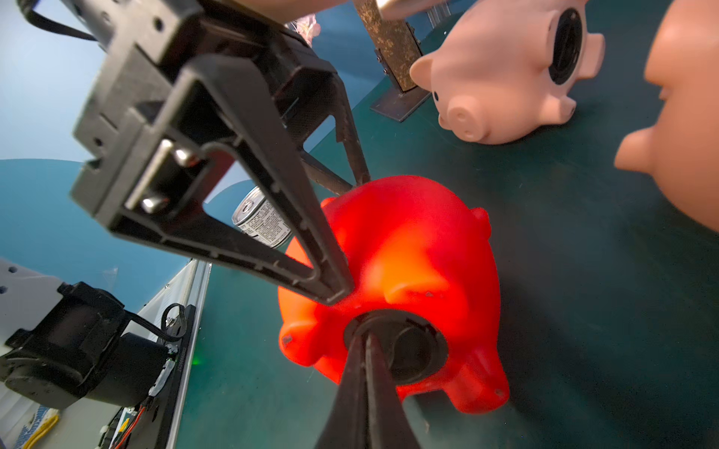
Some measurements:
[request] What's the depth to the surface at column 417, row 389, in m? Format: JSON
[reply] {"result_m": 0.116}
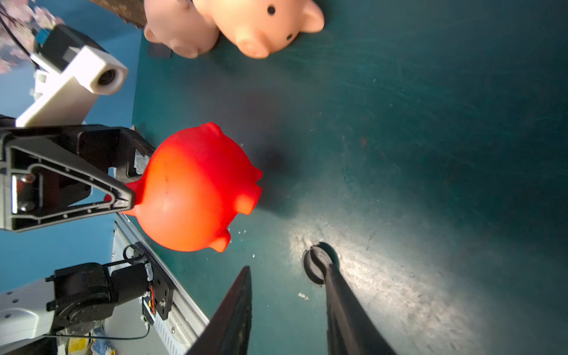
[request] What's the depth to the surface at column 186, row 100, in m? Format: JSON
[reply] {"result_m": 0.388}
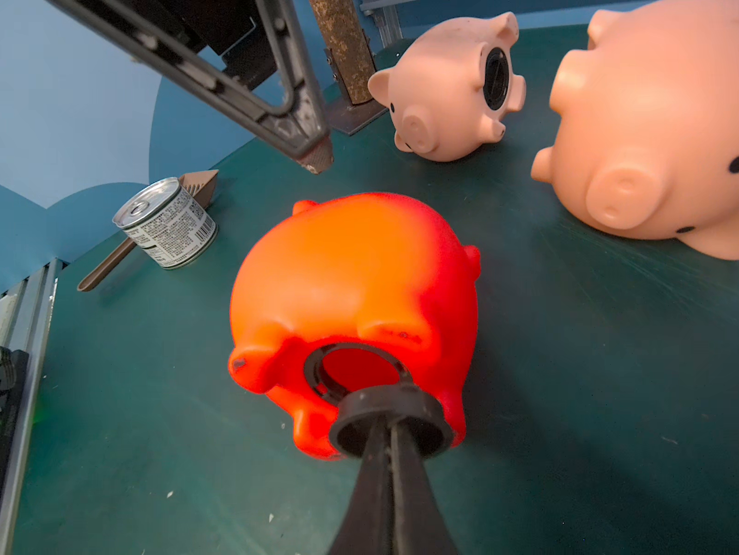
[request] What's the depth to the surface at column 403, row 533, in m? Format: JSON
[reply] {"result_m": 0.063}
